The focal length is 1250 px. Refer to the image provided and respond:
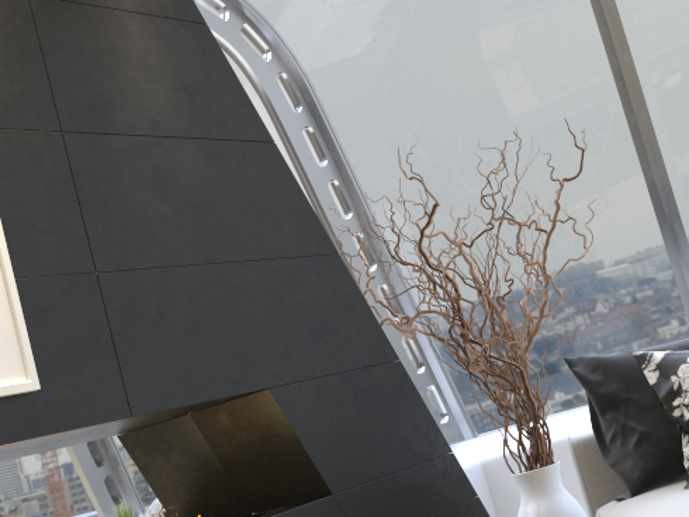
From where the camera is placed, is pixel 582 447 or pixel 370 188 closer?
pixel 582 447

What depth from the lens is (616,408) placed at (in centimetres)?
467

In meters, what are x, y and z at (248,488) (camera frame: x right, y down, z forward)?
(-0.33, 0.80, 4.41)

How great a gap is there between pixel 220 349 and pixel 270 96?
2.43m

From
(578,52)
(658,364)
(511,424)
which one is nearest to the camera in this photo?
(658,364)

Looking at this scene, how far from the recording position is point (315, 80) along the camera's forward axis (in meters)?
6.40

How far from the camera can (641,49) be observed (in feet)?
19.7

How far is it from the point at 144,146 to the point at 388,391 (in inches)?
52.8

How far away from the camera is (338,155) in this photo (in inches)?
254

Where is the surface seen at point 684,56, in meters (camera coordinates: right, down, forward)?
(1.66, -0.98, 5.97)

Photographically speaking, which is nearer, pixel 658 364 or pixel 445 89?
pixel 658 364

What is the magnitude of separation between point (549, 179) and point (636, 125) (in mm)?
512

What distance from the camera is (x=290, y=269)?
14.5 feet

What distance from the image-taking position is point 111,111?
3.95 meters

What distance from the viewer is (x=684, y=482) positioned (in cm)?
437

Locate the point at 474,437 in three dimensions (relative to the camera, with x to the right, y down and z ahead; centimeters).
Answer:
(69, 95, 657)

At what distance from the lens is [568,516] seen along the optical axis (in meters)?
5.26

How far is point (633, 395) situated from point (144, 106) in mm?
2076

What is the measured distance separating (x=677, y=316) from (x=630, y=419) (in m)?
1.83

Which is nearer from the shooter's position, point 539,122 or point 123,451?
point 123,451

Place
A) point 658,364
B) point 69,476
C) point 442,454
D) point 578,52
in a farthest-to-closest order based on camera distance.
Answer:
point 578,52, point 442,454, point 658,364, point 69,476

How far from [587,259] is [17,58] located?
11.3 ft

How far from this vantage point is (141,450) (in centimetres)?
415
